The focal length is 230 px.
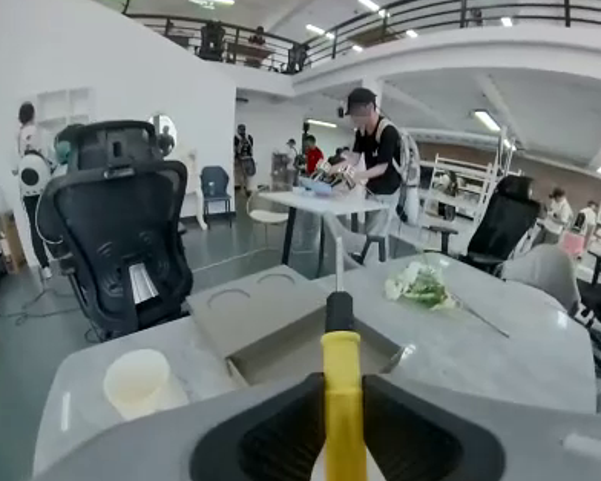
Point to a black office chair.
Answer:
(120, 244)

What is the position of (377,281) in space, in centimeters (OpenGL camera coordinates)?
(21.6, -11.3, -61.6)

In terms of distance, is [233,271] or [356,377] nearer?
[356,377]

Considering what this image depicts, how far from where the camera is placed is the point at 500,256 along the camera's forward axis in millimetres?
1206

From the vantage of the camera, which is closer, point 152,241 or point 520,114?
point 152,241

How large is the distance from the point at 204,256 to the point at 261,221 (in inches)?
31.99

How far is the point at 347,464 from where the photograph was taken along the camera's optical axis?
7.3cm

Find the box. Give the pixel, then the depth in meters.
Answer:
(289,337), 0.396 meters

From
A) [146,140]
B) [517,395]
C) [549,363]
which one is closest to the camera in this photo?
[517,395]

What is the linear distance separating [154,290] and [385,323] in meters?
0.935

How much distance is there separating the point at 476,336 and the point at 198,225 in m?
3.522

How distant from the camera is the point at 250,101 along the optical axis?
18.061 feet

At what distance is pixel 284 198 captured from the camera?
159.5 centimetres

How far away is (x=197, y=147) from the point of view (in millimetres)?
3210

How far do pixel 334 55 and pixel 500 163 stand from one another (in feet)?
12.994

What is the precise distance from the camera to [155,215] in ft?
2.987

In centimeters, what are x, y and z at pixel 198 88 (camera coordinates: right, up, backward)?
(-149.1, 215.3, -295.9)

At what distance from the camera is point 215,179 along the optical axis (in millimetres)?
3348

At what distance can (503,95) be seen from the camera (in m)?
2.748
